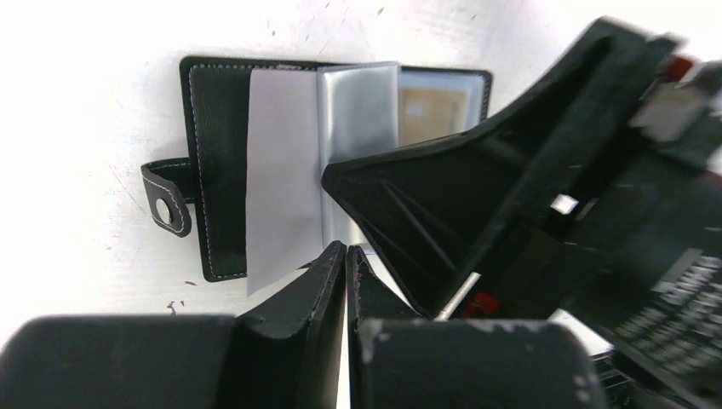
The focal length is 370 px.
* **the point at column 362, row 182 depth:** 151 mm
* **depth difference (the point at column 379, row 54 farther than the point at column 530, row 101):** 89 mm
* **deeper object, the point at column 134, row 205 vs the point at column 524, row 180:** the point at column 134, row 205
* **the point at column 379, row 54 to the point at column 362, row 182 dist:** 72 mm
